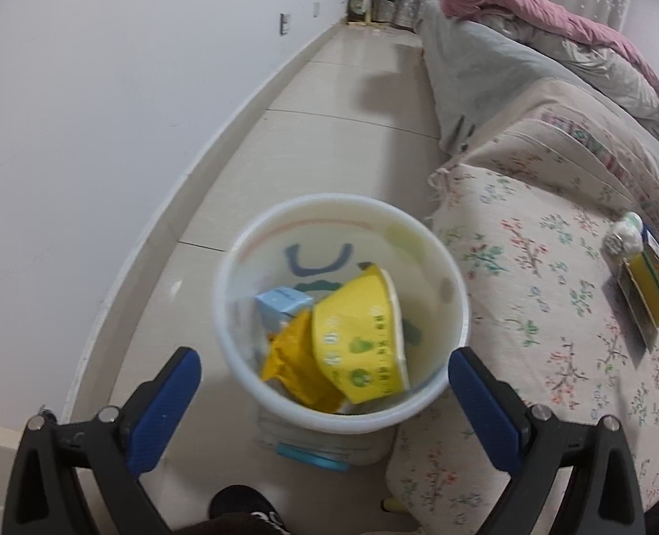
proximity winner the point at (342, 290) vs the point at (81, 394) = point at (342, 290)
the point at (252, 150)/the point at (561, 377) farther from lens = point at (252, 150)
sensor-to-point at (293, 376) distance (millimeters) = 244
the point at (416, 346) distance from lens (millimeters) = 264
depth at the point at (275, 309) (millimeters) = 254
Distance (the point at (293, 376), the point at (342, 290)) (millimeters) = 88
real distance the point at (275, 309) to the point at (252, 150) (millimeters) = 649
